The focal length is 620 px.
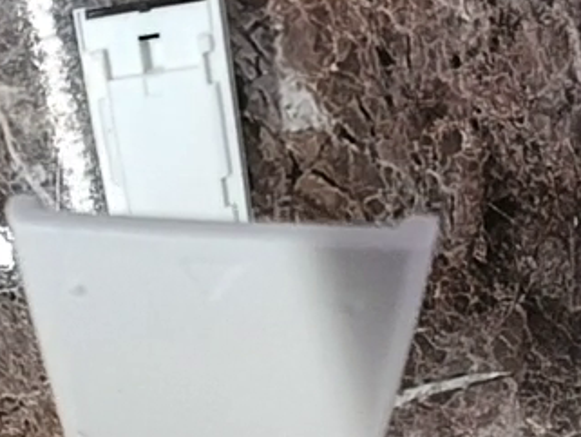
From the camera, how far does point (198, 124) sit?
116 millimetres

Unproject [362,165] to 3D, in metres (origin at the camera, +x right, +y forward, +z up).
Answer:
(0.017, 0.147, 0.012)

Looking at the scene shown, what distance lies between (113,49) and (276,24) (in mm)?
40

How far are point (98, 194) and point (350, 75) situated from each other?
0.07 meters

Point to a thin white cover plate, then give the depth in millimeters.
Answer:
(225, 365), 48 millimeters

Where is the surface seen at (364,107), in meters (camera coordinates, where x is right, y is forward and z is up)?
(0.018, 0.143, 0.026)

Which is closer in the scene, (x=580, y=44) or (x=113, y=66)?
(x=113, y=66)

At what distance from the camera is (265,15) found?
0.14 m

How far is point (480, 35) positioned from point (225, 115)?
6.6cm

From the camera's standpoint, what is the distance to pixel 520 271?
0.16 metres

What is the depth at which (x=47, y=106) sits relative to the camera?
139 mm

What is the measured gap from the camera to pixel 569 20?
0.451 feet

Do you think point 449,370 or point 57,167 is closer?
point 57,167

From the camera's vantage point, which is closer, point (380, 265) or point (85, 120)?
point (380, 265)

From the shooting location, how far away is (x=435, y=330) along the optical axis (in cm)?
16.2

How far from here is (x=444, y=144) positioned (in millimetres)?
146

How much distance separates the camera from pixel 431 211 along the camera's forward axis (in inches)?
5.96

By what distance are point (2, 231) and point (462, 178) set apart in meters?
0.12
